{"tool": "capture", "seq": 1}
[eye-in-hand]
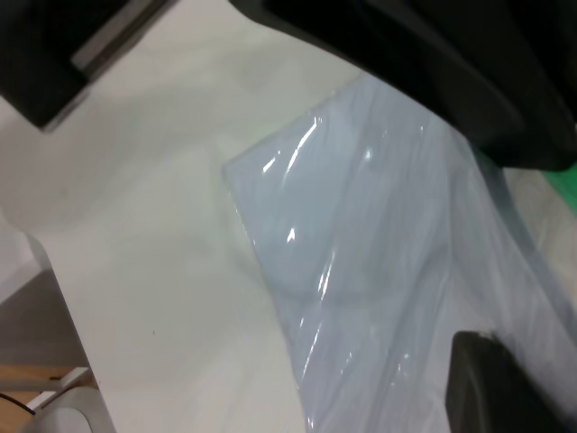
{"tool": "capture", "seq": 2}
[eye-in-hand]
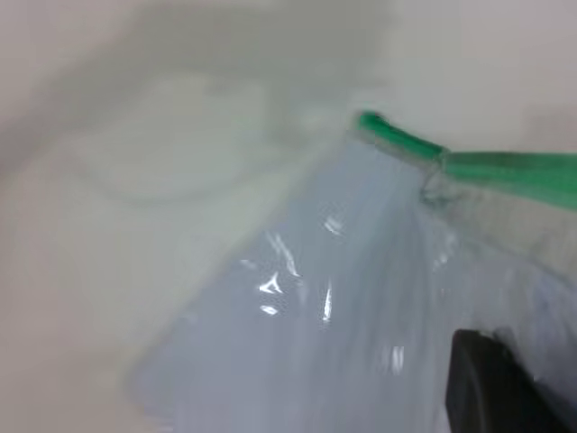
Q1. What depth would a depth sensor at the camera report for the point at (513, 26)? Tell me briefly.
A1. I'd say 0.353 metres.

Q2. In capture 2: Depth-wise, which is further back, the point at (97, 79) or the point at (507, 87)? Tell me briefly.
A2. The point at (97, 79), I'd say.

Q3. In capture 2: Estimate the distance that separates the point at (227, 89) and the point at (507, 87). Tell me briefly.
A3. Straight line: 0.192 metres.

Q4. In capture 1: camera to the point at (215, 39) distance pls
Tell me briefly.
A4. Around 0.421 metres.

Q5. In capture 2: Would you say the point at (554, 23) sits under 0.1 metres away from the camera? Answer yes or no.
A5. No.

